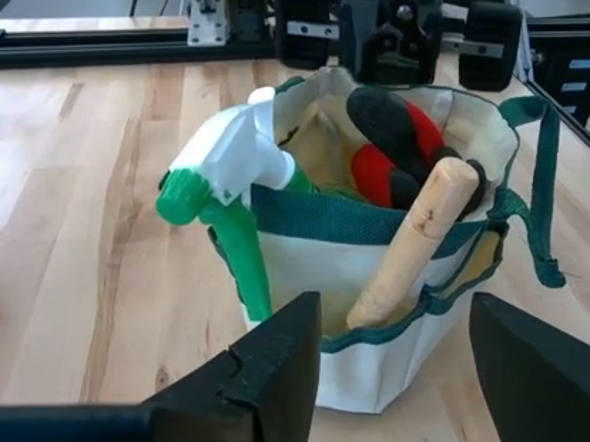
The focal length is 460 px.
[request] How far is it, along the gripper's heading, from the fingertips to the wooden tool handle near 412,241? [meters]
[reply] Around 0.071 meters to go.
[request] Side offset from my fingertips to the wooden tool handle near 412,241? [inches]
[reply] 0.5 inches right, more or less.
